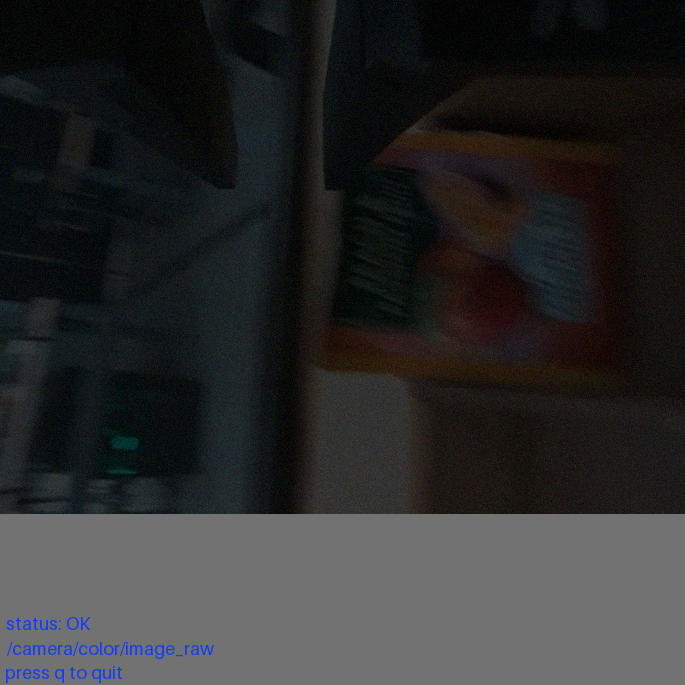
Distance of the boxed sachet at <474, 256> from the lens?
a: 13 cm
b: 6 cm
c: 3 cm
a
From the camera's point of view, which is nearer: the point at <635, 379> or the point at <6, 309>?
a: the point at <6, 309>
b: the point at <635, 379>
b
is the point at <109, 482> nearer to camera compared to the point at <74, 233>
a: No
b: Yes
b
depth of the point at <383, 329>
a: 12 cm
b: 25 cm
a
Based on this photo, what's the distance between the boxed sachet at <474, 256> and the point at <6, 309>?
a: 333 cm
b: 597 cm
a
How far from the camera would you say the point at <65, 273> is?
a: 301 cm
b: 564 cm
a
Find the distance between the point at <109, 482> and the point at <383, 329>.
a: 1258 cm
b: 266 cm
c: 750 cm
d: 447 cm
b
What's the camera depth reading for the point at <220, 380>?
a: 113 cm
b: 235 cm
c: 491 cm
b
